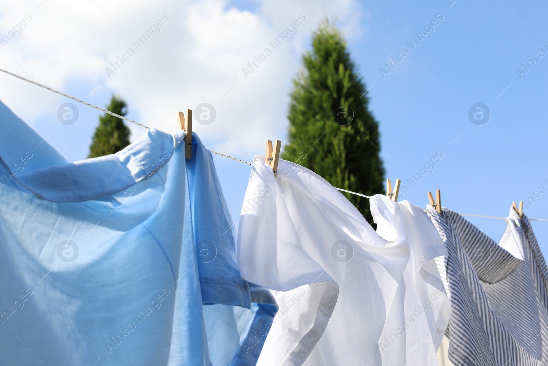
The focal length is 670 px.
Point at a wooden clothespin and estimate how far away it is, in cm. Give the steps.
Pixel: (188, 131)
Opposite edges: (186, 109), (189, 158)
Size in pixels = sqrt((189 - 186)**2 + (158 - 109)**2) = 49 px
Actual size ~ 7.0 cm
Depth = focal length * actual size / size in pixels = 670 * 7.0 / 49 = 95.7 cm
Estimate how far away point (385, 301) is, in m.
1.064
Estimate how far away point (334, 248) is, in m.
1.048
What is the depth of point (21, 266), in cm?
83.6
